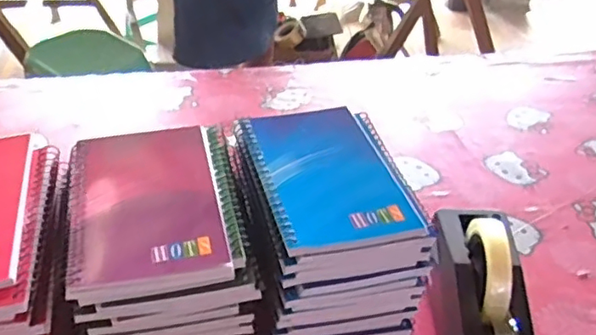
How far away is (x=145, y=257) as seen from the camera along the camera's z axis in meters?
0.305

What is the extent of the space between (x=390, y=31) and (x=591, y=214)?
1864 mm

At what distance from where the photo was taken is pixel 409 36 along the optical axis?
2.365m

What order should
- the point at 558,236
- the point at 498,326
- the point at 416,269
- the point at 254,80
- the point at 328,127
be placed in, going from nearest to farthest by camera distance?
the point at 416,269
the point at 328,127
the point at 498,326
the point at 558,236
the point at 254,80

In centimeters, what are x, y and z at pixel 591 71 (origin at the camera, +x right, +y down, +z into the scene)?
(55.9, -18.2, 113.1)

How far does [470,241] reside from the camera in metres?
0.595

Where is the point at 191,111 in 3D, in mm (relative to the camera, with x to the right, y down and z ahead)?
(-172, -90, 957)

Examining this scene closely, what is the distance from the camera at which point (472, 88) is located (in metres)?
1.016

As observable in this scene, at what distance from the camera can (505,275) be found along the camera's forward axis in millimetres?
539

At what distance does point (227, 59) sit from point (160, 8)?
32.64 inches

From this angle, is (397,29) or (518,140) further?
(397,29)

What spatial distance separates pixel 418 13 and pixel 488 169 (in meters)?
1.541

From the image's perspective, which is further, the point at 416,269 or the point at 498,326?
the point at 498,326

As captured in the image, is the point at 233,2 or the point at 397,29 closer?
the point at 233,2

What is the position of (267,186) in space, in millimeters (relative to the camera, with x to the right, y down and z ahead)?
(-18, 11, 356)

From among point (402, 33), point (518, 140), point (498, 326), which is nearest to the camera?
point (498, 326)

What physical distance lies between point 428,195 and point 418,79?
0.314 m

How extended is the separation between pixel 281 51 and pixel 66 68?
873mm

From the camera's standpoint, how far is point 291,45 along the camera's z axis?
91.13 inches

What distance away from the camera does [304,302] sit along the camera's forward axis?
34.1cm

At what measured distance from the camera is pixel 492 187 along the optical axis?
2.708ft

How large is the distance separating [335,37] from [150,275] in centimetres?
212.5

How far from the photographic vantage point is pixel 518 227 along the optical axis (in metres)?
0.757
